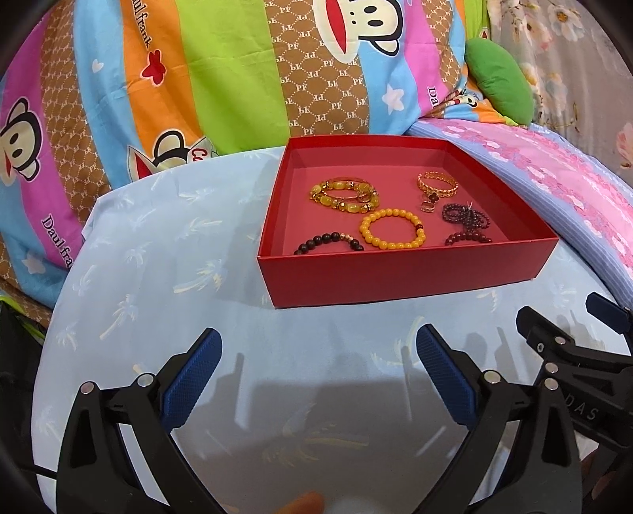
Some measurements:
(1) Find the distance between point (476, 162) and the camera. Answer in meters. Tell me briefly.
Solution: 0.241 m, roughly.
(2) Depth of point (155, 196) from the viewer? Answer in meters. Answer in a sentence.
Solution: I'd estimate 0.313 m.
(3) Okay, how far behind point (506, 309) does point (143, 205) sit? Answer in meters. Answer in a sentence.
Solution: It's 0.160 m farther away.
